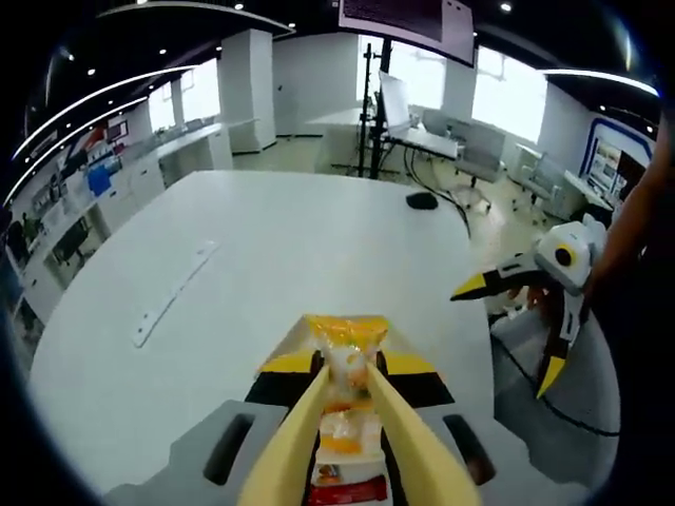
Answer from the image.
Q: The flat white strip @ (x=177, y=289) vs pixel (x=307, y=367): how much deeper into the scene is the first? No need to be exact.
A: 26 centimeters more distance.
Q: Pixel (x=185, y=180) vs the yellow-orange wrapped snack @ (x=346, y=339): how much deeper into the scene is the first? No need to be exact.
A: 69 centimeters more distance.
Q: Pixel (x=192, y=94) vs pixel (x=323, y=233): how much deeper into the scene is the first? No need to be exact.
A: 279 centimeters more distance.
